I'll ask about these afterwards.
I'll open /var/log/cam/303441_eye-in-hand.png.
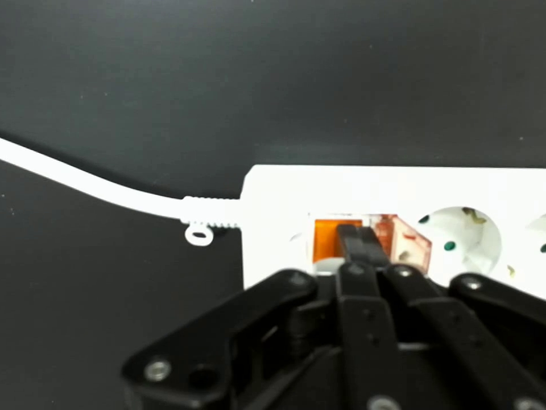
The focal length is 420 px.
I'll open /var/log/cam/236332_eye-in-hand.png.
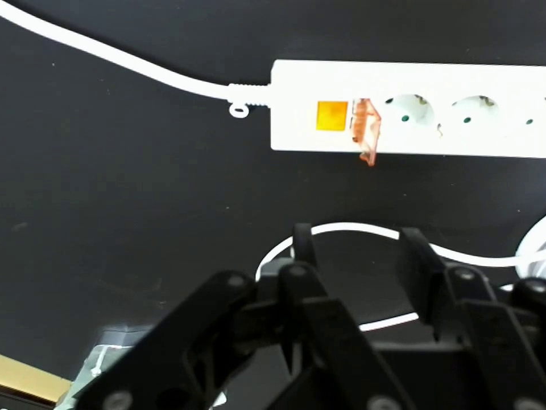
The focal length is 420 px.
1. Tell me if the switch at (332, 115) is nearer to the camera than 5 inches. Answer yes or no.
no
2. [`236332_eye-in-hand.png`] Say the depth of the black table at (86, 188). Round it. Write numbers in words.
fourteen inches
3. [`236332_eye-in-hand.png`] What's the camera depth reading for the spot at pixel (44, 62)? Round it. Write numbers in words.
twelve inches
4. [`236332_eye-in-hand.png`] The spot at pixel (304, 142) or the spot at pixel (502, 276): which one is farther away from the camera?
the spot at pixel (502, 276)
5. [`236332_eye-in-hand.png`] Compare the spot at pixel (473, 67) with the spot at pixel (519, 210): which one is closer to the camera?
the spot at pixel (473, 67)
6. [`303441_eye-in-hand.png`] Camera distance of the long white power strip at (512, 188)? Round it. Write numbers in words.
seven inches
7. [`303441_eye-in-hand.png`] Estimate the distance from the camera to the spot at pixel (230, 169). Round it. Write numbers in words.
eight inches
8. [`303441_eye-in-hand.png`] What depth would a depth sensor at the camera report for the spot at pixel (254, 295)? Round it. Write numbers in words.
four inches
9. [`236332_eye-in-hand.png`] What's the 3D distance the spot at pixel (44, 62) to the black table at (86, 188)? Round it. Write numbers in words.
four inches
